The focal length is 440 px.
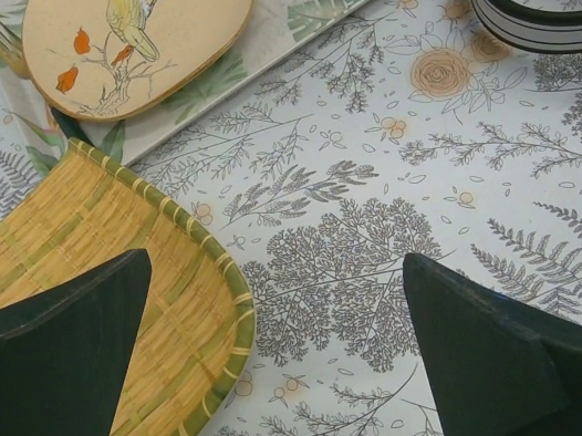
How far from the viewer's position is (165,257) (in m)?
0.282

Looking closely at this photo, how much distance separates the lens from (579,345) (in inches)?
2.88

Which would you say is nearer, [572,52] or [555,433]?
[555,433]

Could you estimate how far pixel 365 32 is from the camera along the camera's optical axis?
0.322 m

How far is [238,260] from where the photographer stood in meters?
0.290

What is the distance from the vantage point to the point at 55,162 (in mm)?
335

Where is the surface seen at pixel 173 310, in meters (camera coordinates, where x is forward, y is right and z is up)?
(0.279, -0.076, -0.060)

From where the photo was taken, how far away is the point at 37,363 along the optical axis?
0.271ft

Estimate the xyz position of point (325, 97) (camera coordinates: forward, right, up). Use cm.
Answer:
(31.3, 2.5, 8.7)

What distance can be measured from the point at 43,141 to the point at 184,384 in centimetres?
22.5

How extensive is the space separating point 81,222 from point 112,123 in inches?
3.33

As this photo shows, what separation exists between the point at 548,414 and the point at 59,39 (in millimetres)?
408

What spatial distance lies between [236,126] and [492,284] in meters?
0.202

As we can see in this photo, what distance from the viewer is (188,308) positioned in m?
0.274

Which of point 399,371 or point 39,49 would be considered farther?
point 39,49

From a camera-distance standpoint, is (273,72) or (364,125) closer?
(364,125)

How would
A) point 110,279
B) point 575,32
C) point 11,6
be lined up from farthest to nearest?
point 11,6, point 575,32, point 110,279

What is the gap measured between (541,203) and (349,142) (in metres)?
0.125

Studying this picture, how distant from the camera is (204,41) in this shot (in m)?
0.322

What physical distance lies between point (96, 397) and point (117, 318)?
22 millimetres

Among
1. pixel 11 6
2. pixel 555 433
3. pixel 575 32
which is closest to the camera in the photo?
pixel 555 433

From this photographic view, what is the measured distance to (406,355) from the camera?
256mm

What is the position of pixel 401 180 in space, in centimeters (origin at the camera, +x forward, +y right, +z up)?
(28.6, 7.2, 2.4)
